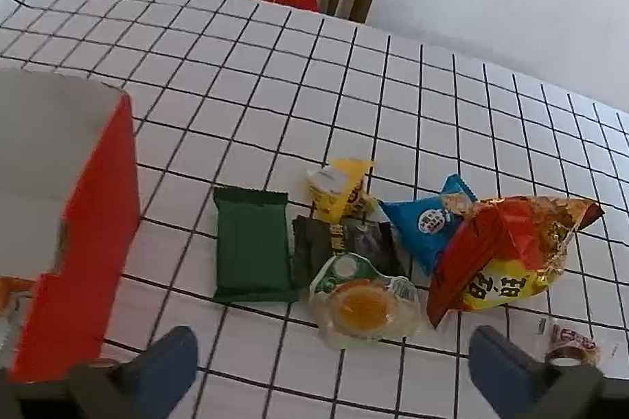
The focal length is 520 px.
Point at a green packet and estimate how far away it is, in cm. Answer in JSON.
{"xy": [253, 241], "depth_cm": 33.2}
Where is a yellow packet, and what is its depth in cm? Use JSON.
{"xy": [337, 189], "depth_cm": 34.8}
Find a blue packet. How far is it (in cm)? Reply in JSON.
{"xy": [425, 222], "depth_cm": 34.0}
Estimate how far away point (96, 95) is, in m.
0.261
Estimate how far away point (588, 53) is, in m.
1.167
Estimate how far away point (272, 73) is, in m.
0.465
